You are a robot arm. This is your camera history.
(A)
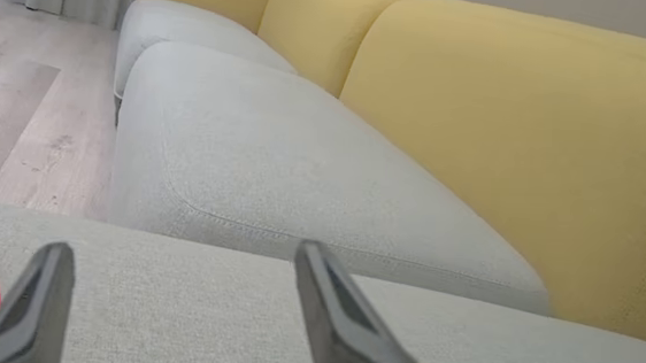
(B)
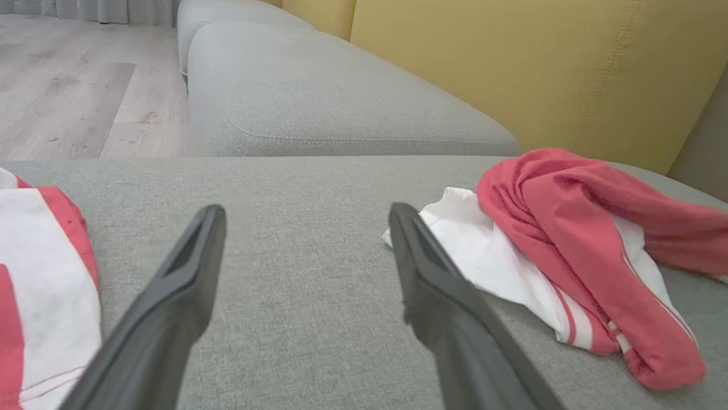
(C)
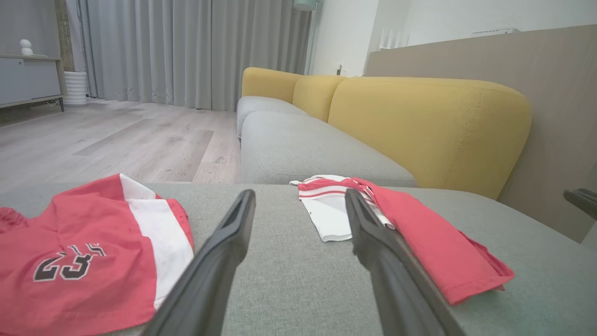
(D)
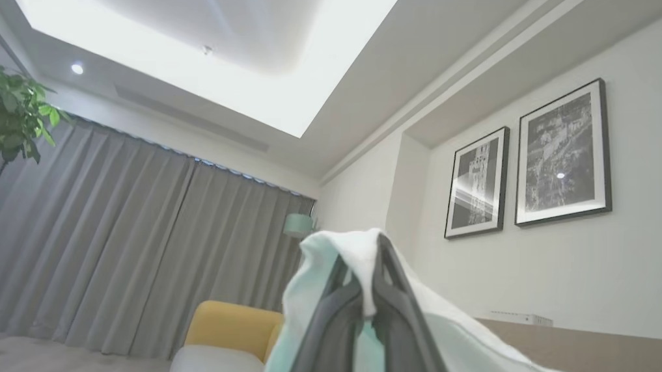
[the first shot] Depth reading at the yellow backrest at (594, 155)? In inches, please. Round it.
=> 35 inches
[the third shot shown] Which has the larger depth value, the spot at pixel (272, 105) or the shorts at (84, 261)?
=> the spot at pixel (272, 105)
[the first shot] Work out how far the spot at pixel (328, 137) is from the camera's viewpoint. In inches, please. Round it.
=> 39 inches
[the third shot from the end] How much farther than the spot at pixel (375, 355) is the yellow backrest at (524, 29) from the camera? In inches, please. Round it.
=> 25 inches
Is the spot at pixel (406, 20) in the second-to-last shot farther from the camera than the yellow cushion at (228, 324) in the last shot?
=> no
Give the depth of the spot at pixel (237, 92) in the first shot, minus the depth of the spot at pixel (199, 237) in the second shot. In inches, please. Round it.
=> 39 inches
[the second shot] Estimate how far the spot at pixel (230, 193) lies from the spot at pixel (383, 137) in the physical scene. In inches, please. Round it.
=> 14 inches
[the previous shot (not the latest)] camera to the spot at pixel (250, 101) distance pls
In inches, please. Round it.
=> 84 inches
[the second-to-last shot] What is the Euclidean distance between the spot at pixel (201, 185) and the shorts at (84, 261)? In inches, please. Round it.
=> 10 inches
